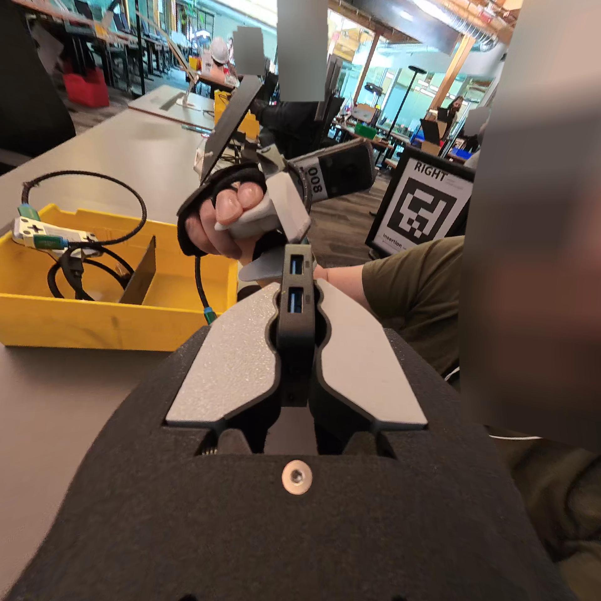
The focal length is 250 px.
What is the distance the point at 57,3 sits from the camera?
2887mm

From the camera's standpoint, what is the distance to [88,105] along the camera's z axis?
3.441 m

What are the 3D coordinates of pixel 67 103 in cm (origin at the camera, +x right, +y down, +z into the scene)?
(-298.7, -253.3, 323.6)

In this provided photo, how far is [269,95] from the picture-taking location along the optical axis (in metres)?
2.537

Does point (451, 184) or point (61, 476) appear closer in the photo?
point (61, 476)

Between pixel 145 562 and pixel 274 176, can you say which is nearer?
pixel 145 562

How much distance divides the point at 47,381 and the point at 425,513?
0.422 metres

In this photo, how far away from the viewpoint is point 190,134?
1.394 meters

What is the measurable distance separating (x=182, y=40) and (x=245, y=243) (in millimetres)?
6750

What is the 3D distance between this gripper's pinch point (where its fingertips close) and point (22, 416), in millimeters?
353

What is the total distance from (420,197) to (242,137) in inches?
50.54

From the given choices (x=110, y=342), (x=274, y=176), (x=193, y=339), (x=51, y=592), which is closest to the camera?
(x=51, y=592)

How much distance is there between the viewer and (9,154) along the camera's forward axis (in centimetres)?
81.8

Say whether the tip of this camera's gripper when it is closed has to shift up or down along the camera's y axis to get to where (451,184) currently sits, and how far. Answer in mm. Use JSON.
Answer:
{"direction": "up", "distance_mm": 282}

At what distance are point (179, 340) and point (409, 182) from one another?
714mm

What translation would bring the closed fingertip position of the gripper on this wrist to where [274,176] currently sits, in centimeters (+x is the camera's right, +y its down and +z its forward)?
(-1.6, -7.0, 1.6)

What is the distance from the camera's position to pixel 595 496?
0.220 metres

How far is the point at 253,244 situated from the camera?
0.741 ft

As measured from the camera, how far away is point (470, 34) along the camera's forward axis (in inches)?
174.59

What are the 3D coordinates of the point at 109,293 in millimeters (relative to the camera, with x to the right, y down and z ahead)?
(-320, -11, 422)

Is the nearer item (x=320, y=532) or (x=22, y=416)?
(x=320, y=532)

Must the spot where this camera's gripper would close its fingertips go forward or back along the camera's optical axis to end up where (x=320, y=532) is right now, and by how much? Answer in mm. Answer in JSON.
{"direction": "back", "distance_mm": 101}

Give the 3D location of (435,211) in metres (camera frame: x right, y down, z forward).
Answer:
(0.365, -0.240, 0.681)

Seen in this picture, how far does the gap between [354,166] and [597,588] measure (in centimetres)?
38.9

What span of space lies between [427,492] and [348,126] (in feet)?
18.097

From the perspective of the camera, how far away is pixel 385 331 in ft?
0.303

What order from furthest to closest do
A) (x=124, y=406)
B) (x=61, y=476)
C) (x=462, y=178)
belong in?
(x=462, y=178)
(x=61, y=476)
(x=124, y=406)
